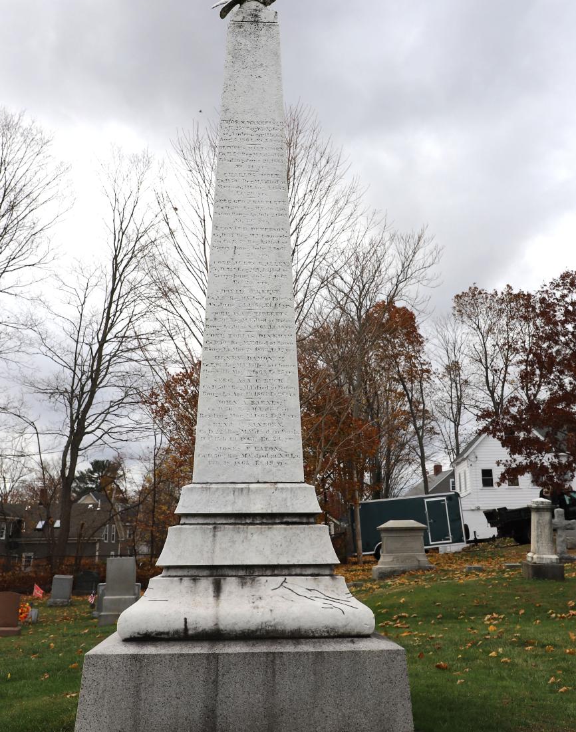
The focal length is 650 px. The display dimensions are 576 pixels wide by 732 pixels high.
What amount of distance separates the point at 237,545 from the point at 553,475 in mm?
20751

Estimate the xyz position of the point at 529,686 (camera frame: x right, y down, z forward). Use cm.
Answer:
(214, 284, 576)

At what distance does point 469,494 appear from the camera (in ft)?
125

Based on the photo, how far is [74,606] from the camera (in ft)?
56.8

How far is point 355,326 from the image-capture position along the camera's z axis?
64.9 feet

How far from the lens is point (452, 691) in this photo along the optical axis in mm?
5520

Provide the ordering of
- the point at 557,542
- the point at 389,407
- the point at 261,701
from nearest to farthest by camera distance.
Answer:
the point at 261,701, the point at 557,542, the point at 389,407

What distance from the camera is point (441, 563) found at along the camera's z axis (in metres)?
18.8

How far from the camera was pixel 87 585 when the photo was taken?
2101 cm

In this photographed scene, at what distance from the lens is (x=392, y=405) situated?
29.5m

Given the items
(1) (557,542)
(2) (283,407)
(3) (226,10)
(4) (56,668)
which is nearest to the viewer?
(2) (283,407)

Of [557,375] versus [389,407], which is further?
[389,407]

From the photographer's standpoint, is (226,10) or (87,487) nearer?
(226,10)

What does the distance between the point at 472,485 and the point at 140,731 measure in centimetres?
3637

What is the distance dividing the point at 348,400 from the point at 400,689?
51.0 ft

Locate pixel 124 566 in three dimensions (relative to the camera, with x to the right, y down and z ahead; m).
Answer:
(-3.45, 4.24, 13.66)

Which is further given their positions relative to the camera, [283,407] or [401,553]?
[401,553]

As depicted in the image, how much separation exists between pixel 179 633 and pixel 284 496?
47.3 inches

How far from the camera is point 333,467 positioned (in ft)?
69.4

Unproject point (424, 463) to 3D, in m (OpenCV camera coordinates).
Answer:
(7.37, 5.24, 34.91)

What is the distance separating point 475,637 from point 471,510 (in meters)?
31.0

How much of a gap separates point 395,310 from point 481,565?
482 inches

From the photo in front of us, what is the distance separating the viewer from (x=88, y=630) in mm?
11856
